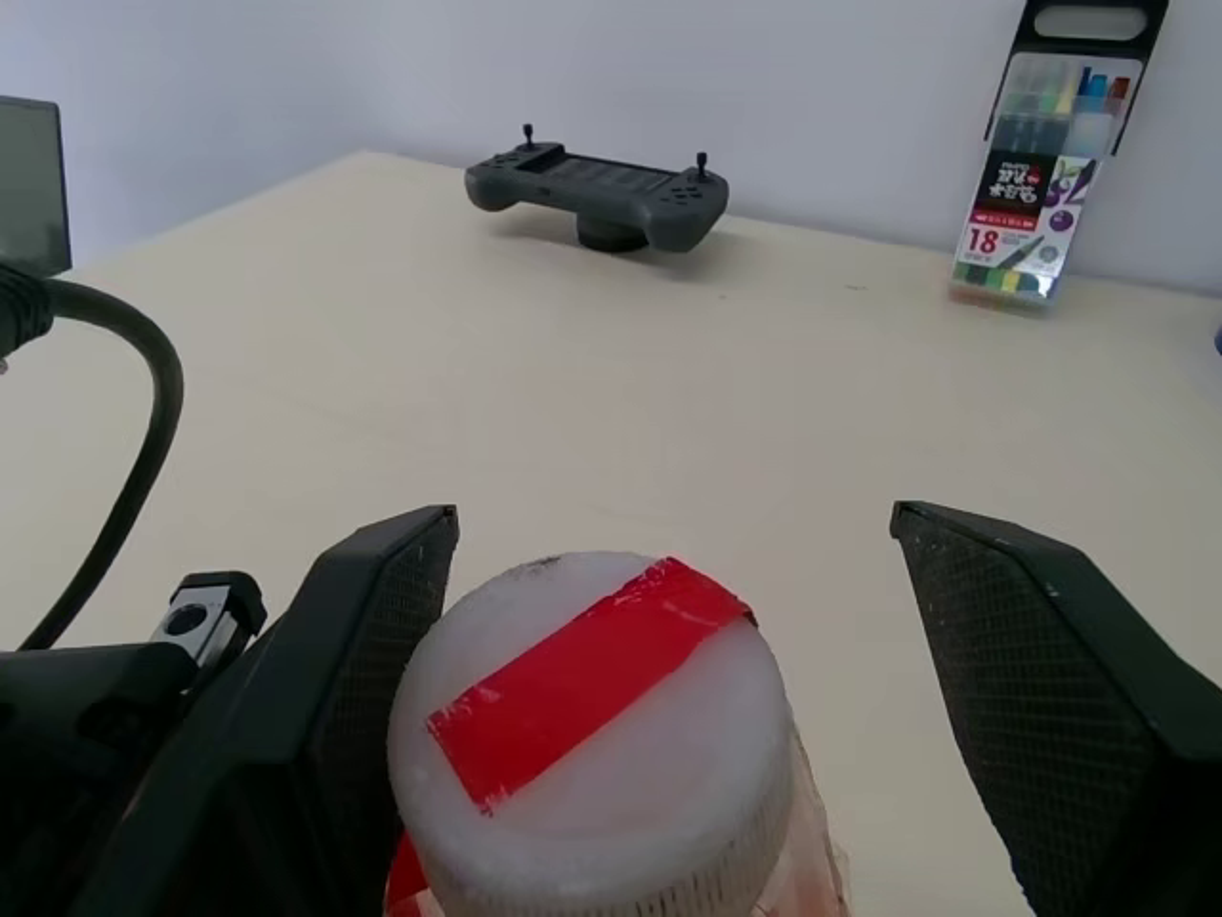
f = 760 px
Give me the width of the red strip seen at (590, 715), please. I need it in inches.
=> 0.4
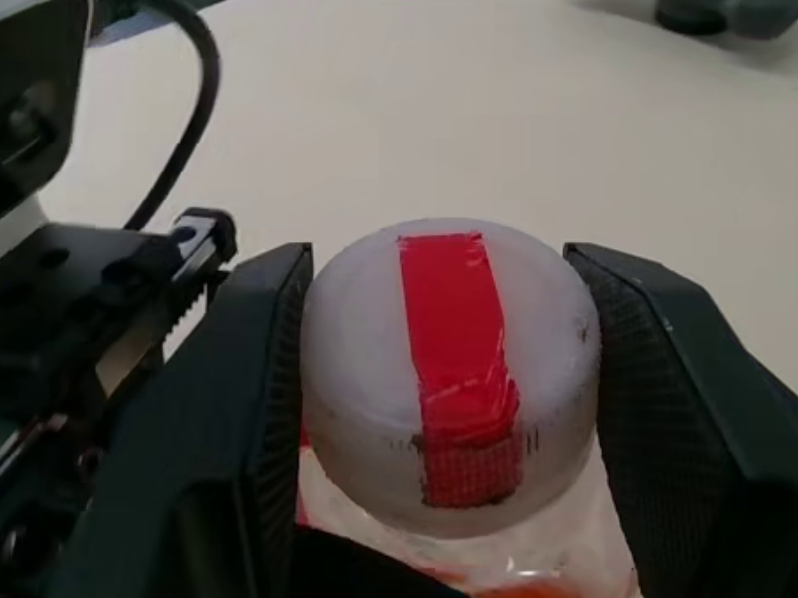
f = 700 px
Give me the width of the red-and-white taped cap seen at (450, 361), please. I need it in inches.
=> 1.3
